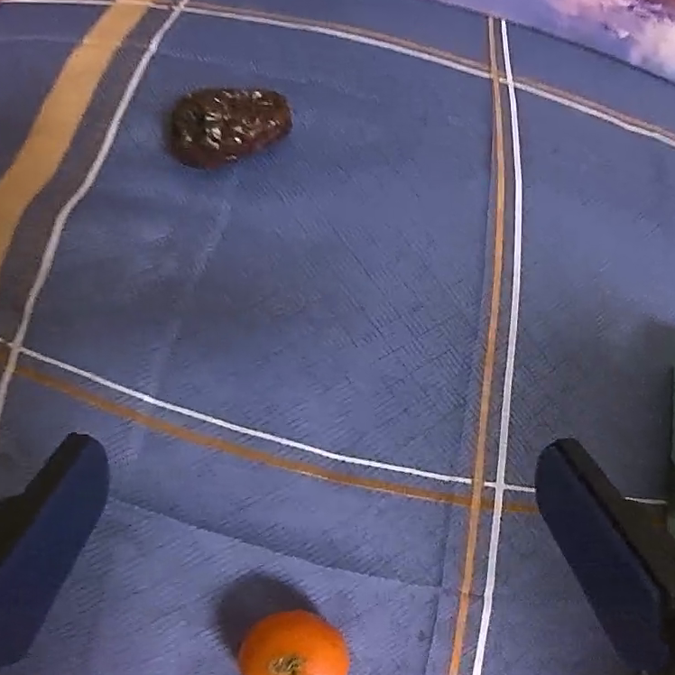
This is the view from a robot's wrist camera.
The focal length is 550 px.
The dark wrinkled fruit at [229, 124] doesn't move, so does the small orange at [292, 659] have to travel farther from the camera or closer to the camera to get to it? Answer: farther
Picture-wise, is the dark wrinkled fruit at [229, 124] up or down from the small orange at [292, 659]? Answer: up
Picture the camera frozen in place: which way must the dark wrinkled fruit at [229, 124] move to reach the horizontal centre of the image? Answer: right
